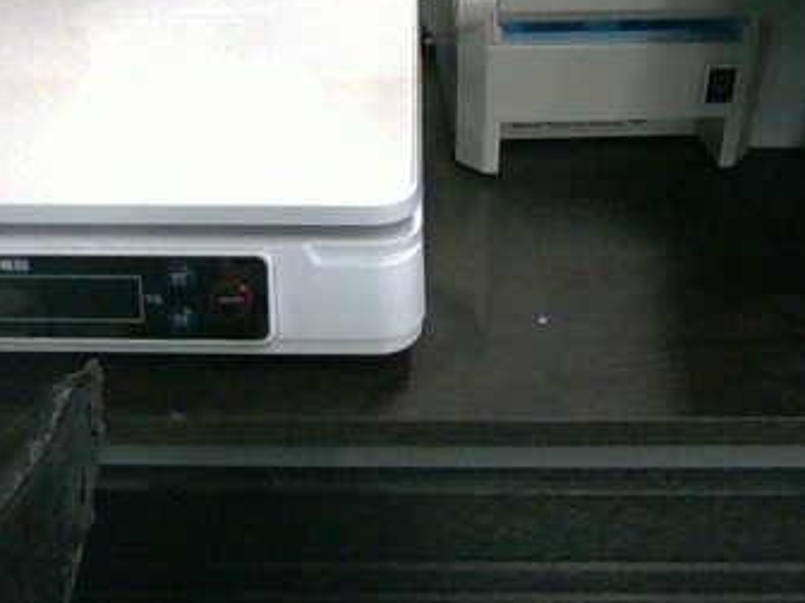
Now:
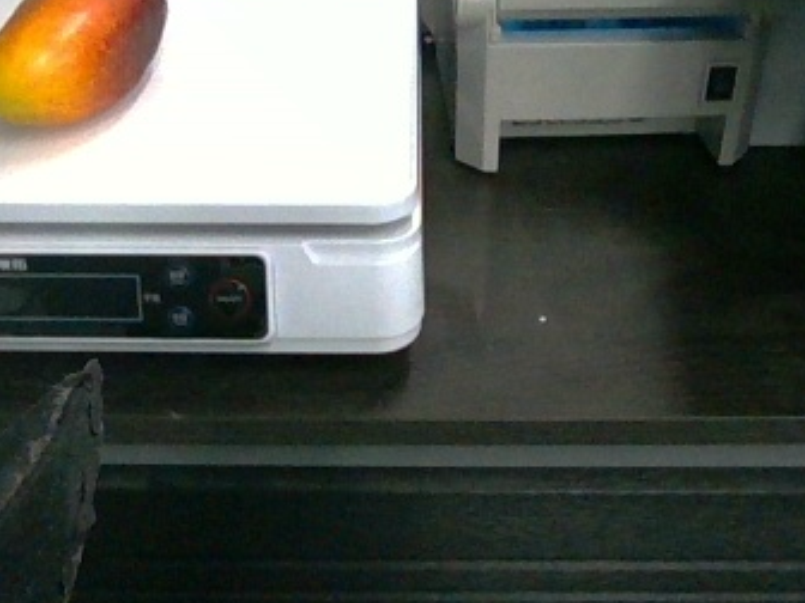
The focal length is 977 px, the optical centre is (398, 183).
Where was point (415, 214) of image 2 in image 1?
[416, 215]
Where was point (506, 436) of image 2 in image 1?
[507, 437]
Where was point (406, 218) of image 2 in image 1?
[407, 220]
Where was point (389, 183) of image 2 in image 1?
[390, 184]
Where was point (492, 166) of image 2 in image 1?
[493, 168]
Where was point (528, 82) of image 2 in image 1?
[529, 84]
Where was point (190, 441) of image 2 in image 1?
[192, 442]
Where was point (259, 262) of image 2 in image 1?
[261, 263]
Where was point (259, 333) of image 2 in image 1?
[261, 334]
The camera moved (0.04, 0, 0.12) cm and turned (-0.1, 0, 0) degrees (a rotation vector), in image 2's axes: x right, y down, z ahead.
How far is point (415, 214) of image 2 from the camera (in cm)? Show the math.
In image 1: (416, 215)
Lens distortion: small
Without the rotation = (416, 215) rotated by (0.1, 0, 0) degrees = (416, 213)
Disparity in x = 416 - 415 = 1 px, too small to triangulate
Estimated depth ~ 40.0 cm
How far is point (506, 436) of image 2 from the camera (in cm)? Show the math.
In image 1: (507, 437)
Lens distortion: small
Without the rotation = (507, 437) rotated by (0.1, 0, 0) degrees = (507, 435)
Disparity in x = 507 - 506 = 1 px, too small to triangulate
Estimated depth ~ 40.5 cm
